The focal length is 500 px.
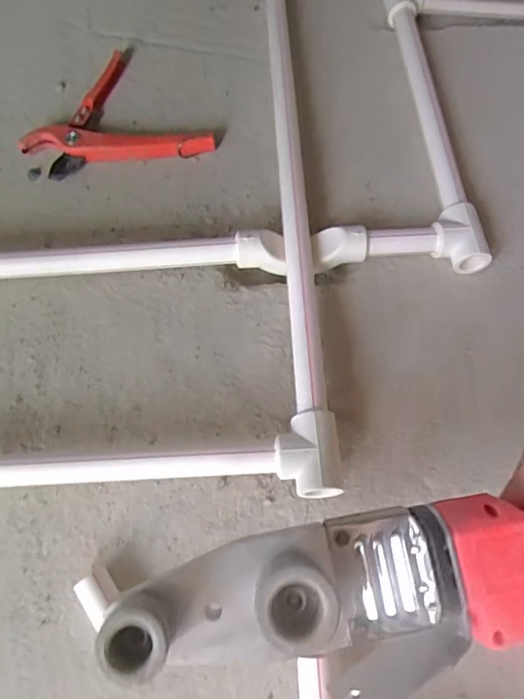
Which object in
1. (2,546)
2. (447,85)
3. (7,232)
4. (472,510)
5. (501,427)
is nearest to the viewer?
(472,510)

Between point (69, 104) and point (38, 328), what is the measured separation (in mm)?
311

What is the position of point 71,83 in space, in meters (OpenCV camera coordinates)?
(-0.237, -0.330, 0.622)

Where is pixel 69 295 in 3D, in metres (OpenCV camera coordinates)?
(-0.191, -0.054, 0.497)

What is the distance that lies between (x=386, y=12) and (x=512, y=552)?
2.251 ft

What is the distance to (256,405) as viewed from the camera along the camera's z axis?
454 millimetres

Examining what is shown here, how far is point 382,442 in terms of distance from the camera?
0.44 m

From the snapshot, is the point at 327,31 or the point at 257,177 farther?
the point at 327,31

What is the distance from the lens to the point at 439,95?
0.61 meters

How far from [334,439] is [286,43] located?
1.648 ft

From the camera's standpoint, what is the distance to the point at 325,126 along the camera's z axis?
574mm

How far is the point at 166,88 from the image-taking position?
0.62 meters

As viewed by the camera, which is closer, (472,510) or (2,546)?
(472,510)

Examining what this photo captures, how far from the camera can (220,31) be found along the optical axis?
64.8cm

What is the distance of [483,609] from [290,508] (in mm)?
184

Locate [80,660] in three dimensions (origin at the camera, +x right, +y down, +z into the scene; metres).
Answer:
(-0.135, 0.231, 0.372)

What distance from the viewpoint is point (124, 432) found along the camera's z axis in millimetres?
442

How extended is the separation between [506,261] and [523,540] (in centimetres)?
34.1

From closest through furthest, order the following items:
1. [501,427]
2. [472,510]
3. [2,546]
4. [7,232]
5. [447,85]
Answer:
[472,510]
[2,546]
[501,427]
[7,232]
[447,85]

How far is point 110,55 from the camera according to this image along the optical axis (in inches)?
25.24

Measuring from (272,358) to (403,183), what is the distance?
253 mm

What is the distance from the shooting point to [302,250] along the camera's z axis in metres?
0.47

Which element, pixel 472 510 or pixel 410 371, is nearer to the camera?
pixel 472 510
